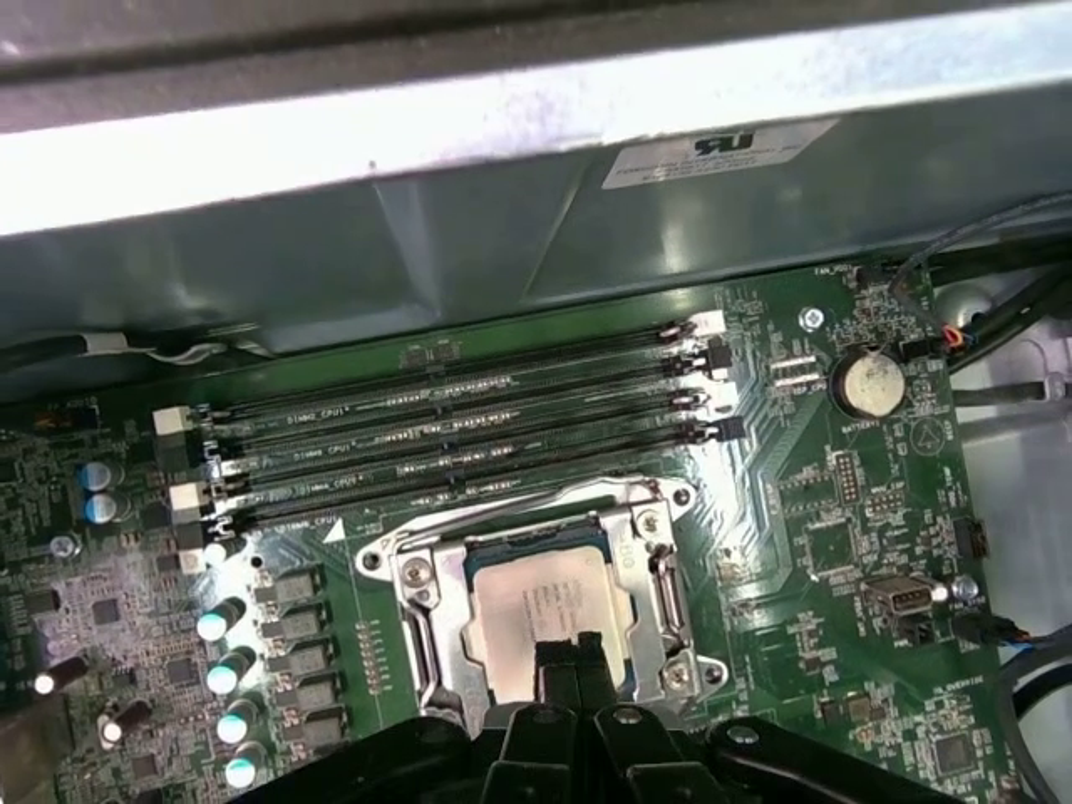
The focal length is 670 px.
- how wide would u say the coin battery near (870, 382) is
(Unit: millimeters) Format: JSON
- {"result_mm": 24}
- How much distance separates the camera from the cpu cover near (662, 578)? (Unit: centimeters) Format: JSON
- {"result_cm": 19.7}
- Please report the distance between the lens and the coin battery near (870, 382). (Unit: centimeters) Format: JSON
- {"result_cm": 20.5}
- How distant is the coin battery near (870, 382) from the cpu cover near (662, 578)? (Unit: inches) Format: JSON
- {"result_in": 3.5}
